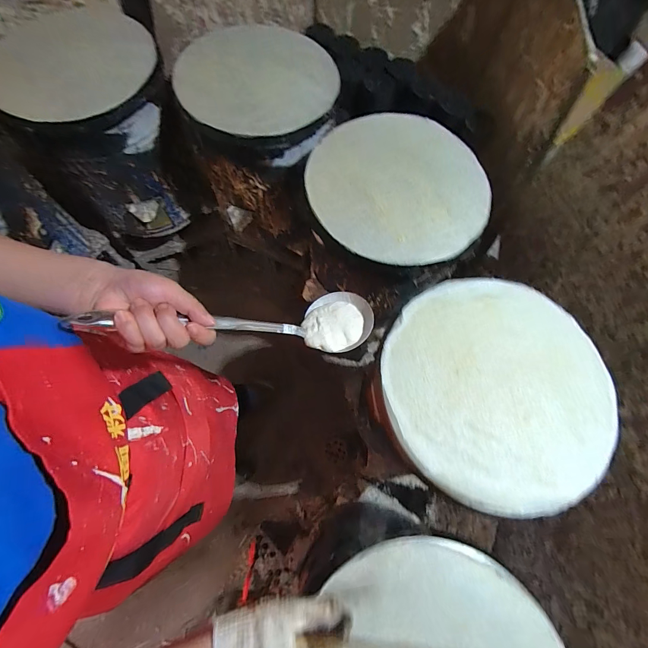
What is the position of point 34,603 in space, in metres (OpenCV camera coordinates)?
(-0.180, 0.174, 0.204)

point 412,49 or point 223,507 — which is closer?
point 223,507

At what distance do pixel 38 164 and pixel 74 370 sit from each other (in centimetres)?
97.2

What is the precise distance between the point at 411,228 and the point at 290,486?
106.8cm

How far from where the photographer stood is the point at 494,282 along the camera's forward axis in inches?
24.59

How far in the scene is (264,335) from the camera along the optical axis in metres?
1.469

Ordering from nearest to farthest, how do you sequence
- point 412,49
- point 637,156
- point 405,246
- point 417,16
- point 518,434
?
1. point 518,434
2. point 405,246
3. point 637,156
4. point 417,16
5. point 412,49

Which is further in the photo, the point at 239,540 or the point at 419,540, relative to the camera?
the point at 239,540

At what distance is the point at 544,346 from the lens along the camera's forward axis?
22.80 inches

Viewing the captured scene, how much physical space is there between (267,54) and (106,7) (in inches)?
21.41

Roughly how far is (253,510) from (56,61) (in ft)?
5.007

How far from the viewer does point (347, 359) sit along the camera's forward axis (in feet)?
4.792

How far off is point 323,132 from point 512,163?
0.646 m

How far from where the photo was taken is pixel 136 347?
30.7 cm

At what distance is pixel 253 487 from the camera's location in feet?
4.208

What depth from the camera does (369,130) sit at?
0.741m

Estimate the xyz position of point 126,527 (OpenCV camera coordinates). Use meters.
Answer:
(-0.222, 0.229, 0.370)

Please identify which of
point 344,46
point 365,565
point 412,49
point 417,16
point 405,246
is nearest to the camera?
point 365,565

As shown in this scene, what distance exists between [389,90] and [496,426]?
1052mm

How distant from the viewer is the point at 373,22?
132.7 centimetres

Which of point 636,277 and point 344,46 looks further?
point 344,46

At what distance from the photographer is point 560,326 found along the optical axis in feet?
1.955

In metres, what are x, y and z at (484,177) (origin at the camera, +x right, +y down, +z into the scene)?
(0.358, -0.327, 0.748)
